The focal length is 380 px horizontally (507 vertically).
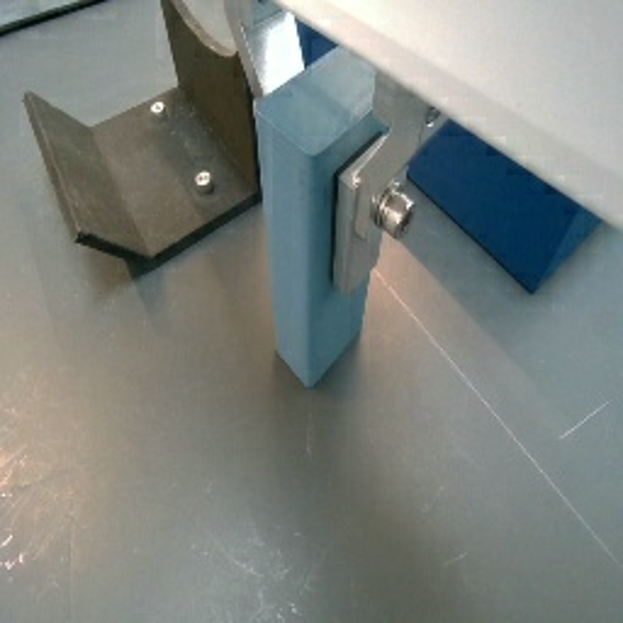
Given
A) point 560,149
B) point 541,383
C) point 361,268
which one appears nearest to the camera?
point 560,149

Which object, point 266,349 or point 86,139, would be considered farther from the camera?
point 86,139

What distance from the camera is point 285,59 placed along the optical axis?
0.425 ft

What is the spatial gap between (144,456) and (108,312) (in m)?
0.070

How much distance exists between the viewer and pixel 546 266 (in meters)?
0.190

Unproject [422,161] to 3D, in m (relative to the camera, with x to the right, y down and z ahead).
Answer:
(0.072, -0.069, 0.233)

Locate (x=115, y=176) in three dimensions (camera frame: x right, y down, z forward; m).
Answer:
(-0.123, -0.066, 0.246)

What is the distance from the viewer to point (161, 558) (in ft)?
0.487

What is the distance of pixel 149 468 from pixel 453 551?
129mm

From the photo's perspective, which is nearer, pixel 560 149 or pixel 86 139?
pixel 560 149

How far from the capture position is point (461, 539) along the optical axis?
0.149 meters

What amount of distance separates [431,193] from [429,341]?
8.2 centimetres

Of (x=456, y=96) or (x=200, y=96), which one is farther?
(x=200, y=96)

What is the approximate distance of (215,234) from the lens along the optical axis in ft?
0.752

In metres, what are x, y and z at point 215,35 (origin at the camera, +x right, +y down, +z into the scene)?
(-0.082, -0.191, 0.347)

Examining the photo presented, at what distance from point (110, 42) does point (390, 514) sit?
37.9cm

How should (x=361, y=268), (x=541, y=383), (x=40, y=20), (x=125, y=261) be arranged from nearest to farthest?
(x=361, y=268) → (x=541, y=383) → (x=125, y=261) → (x=40, y=20)

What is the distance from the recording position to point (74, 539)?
152 mm

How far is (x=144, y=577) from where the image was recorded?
0.145 meters

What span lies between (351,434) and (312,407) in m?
0.020

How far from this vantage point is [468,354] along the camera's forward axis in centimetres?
18.7

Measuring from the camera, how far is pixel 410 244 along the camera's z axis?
0.222 metres

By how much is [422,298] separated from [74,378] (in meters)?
0.180
